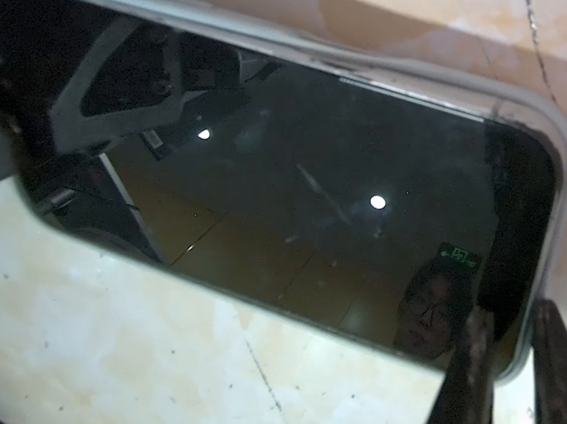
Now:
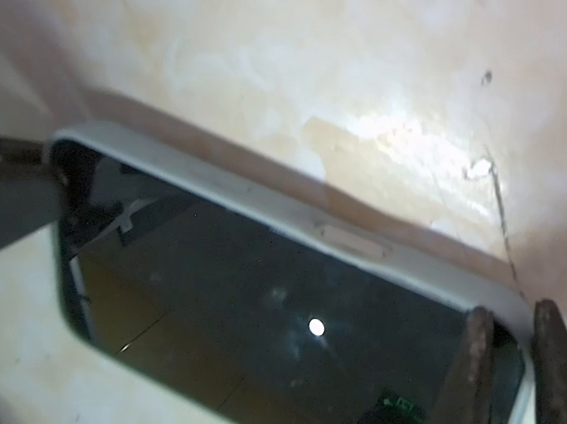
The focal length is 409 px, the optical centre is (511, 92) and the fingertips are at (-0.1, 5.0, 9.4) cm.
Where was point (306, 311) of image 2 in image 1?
[292, 150]
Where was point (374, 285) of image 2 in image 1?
[362, 101]
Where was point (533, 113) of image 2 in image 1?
out of view
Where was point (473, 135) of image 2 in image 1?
out of view
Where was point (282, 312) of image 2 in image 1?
[260, 154]
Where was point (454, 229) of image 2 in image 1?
[474, 28]
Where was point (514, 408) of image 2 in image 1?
[547, 231]
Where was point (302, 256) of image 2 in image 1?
[274, 77]
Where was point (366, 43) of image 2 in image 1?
out of view
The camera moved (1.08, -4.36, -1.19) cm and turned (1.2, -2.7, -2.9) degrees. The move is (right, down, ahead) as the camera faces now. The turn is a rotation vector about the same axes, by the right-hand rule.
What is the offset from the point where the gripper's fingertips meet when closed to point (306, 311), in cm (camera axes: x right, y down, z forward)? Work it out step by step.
In image 1: (292, 150)
Lens distortion: small
With the camera's turn undone = (292, 150) rotated by (-1.2, 2.7, 2.9) degrees = (313, 147)
Shift in y = 147 − 311 = -164 px
Pixels from centre = 147 − 92 = 55 px
Depth = (focal length × move down − pixels from centre × move ahead) / shift = (409 × (-4.36) − 55 × (-1.19)) / (-164) = (-1783.24 − (-65.45)) / (-164) = -1717.79 / (-164) = 10.5 cm
Right of the camera ≈ -5.2 cm
Down from the camera ≈ 5.2 cm
From the fingertips = (right, down, depth) − fingertips = (-5.2, 5.2, 10.5) − (-0.1, 5.0, 9.4) = (-5.1, 0.2, 1.1) cm
If I closed now, would that point be between the fingertips? no
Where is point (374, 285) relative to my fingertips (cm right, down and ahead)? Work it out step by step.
In image 1: (362, 101)
Lens distortion: small
With the camera's turn undone = (362, 101) rotated by (-1.2, 2.7, 2.9) degrees = (383, 102)
Shift in y = 102 − 285 = -183 px
Pixels from centre = 102 − 92 = 10 px
Depth = (focal length × move down − pixels from centre × move ahead) / shift = (409 × (-4.36) − 10 × (-1.19)) / (-183) = (-1783.24 − (-11.9)) / (-183) = -1771.34 / (-183) = 9.7 cm
Right of the camera ≈ -3.2 cm
Down from the camera ≈ 4.3 cm
From the fingertips = (right, down, depth) − fingertips = (-3.2, 4.3, 9.7) − (-0.1, 5.0, 9.4) = (-3.1, -0.7, 0.3) cm
If I closed now, would that point be between the fingertips? maybe
